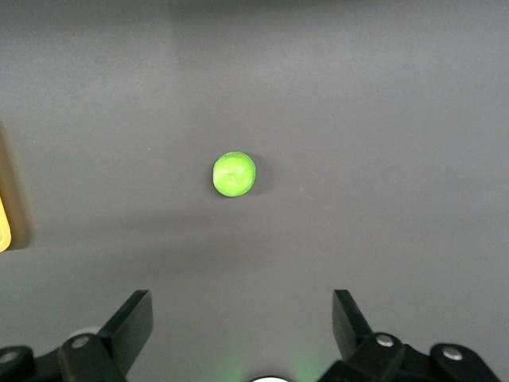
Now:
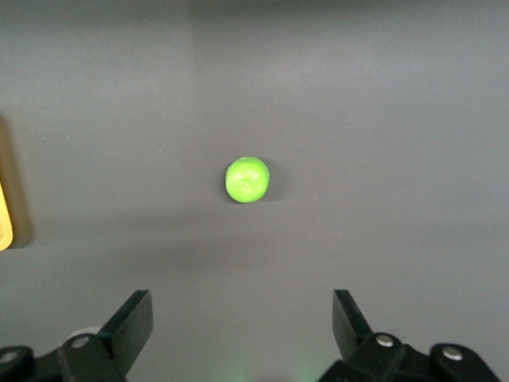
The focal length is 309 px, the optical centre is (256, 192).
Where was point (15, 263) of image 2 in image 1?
[13, 263]
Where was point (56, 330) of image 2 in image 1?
[57, 327]
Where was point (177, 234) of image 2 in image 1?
[169, 230]
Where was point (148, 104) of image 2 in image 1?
[134, 104]
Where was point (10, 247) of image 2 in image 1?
[9, 248]
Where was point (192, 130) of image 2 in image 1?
[178, 127]
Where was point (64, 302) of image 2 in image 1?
[62, 300]
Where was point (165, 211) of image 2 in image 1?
[156, 208]
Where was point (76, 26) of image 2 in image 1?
[61, 30]
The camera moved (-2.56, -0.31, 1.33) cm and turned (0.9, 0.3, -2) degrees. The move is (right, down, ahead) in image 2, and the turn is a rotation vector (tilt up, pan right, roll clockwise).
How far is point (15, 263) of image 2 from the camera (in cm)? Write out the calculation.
Same point in image 1: (13, 263)
Lens distortion: small
Without the rotation = (13, 263) rotated by (-0.9, -0.3, 2) degrees = (7, 260)
Disparity in x = 7 − 15 = -8 px, too small to triangulate
Depth by eye ≈ 60.1 cm
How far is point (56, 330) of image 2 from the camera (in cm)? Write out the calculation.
Same point in image 1: (57, 327)
Lens distortion: small
Without the rotation = (57, 327) rotated by (-0.9, -0.3, 2) degrees = (49, 326)
Disparity in x = 49 − 56 = -7 px, too small to triangulate
Depth by eye ≈ 63.7 cm
